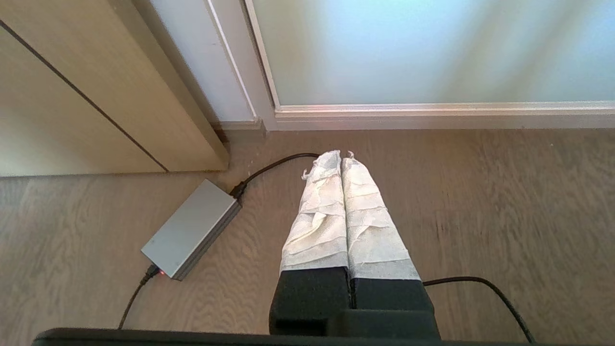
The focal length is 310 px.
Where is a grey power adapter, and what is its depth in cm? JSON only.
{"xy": [190, 229], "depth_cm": 71.6}
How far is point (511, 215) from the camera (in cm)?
72.6
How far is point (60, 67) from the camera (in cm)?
46.9
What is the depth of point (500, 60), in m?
0.636
